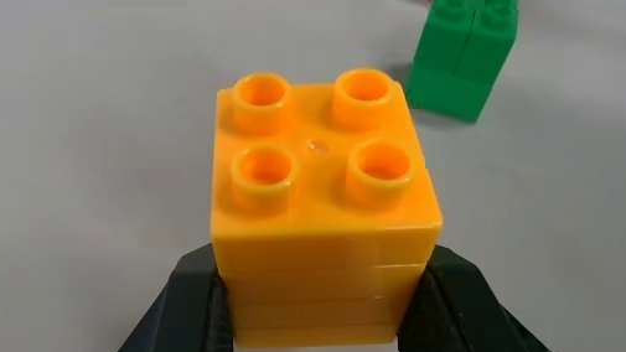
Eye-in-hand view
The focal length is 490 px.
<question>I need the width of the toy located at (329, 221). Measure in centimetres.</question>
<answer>The toy located at (329, 221): about 3.2 cm.</answer>
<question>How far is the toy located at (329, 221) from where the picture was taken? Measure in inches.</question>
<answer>About 2.8 in from the camera.</answer>
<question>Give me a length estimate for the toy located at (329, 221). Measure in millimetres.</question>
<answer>Probably 47 mm.</answer>
